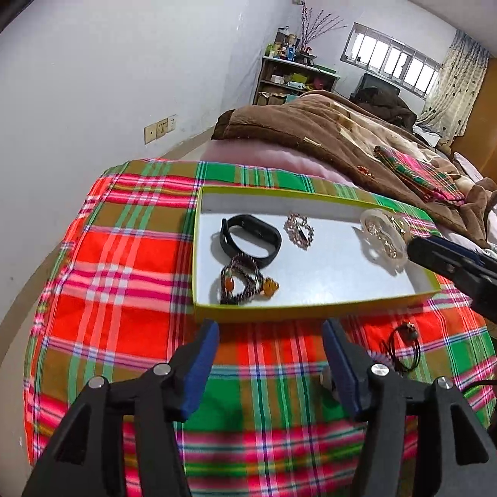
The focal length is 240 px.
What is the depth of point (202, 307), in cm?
16.1
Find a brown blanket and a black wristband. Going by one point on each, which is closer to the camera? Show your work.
Brown blanket: at (344, 128), depth ~ 68.3 cm
Black wristband: at (252, 225), depth ~ 24.7 cm
Compare the depths: 24.7 < 68.3
Closer to the camera: black wristband
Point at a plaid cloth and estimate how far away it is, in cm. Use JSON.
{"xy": [265, 432], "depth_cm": 14.1}
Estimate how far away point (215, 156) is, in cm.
48.2
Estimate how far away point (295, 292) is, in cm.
22.3
